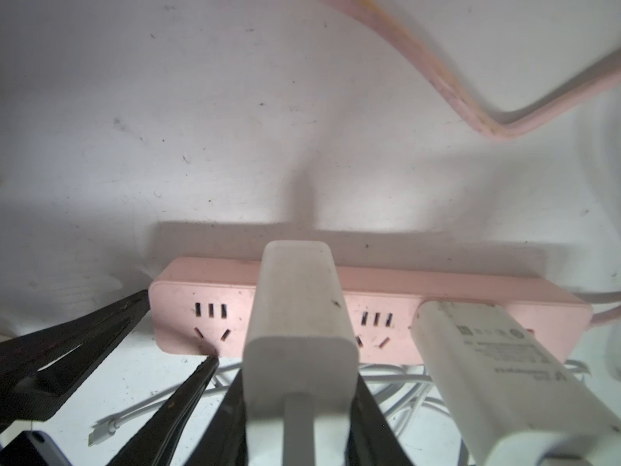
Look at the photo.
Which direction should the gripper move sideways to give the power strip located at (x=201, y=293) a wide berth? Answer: Right.
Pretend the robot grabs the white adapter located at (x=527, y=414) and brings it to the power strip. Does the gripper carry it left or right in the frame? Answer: Left.
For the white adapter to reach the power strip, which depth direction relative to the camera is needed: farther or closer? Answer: Farther.
